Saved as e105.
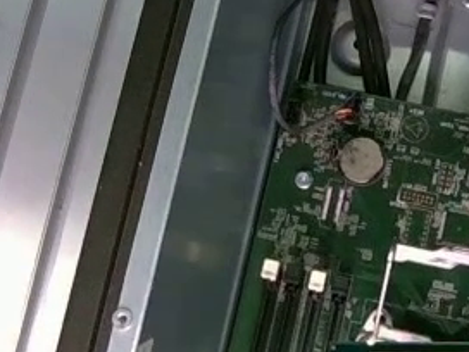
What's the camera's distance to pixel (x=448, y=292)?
0.29 m.
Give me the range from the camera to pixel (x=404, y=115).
0.30 m.
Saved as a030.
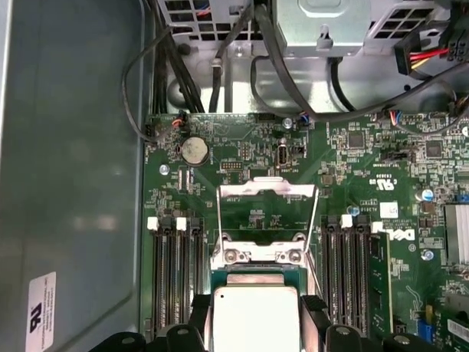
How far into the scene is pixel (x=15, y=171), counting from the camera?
0.10 m.
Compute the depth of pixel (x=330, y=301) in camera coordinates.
0.22 m.
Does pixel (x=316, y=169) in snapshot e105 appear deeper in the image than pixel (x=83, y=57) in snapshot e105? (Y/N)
N.
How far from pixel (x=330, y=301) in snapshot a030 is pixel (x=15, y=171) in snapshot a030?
0.21 m.
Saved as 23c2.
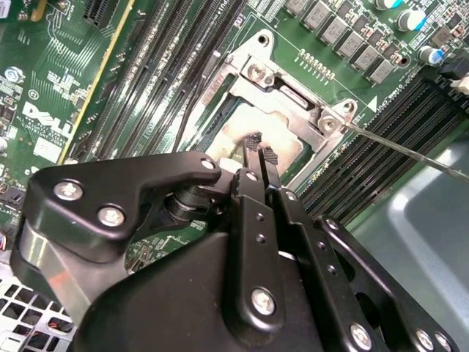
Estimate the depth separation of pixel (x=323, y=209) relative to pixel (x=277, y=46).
0.04 m.
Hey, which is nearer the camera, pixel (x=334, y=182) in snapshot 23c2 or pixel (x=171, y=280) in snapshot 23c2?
Pixel (x=171, y=280) in snapshot 23c2.
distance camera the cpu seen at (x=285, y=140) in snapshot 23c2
0.15 m.
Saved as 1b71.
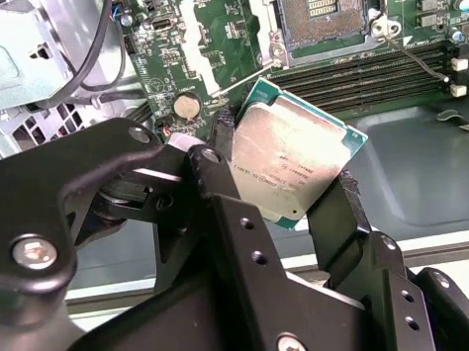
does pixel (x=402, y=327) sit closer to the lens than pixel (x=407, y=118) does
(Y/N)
Y.
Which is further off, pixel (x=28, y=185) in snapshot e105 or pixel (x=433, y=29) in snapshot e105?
Pixel (x=28, y=185) in snapshot e105.
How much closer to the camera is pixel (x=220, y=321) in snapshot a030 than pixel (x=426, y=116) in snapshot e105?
0.15 m.
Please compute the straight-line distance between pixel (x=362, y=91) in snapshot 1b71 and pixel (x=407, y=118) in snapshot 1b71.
0.04 m.
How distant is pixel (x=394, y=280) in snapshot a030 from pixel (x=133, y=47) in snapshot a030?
0.25 m.
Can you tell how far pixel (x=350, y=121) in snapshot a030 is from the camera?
0.23 m.
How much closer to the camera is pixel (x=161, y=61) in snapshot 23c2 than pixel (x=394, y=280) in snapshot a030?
0.08 m.
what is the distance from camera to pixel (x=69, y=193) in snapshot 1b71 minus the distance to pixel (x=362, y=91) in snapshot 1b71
-0.21 m.
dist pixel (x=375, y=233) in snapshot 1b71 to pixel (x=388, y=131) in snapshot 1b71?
0.19 m.
